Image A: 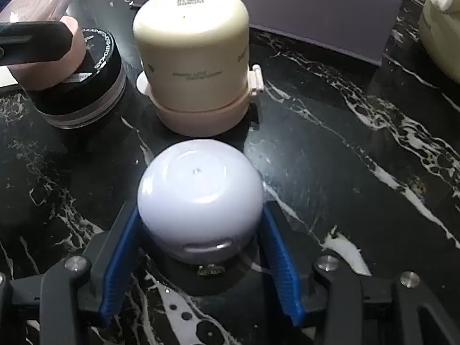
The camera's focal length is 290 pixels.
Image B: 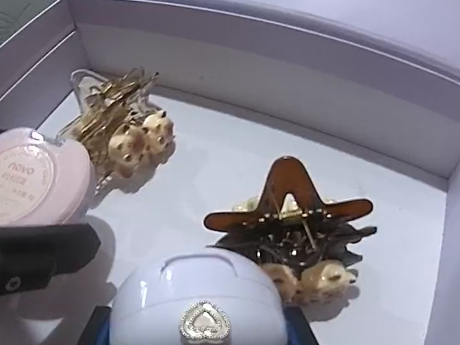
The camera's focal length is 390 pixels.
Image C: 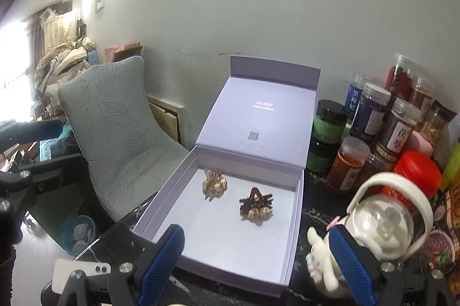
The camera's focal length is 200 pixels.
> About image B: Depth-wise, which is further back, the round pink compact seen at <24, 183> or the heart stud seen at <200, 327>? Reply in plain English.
It's the round pink compact.
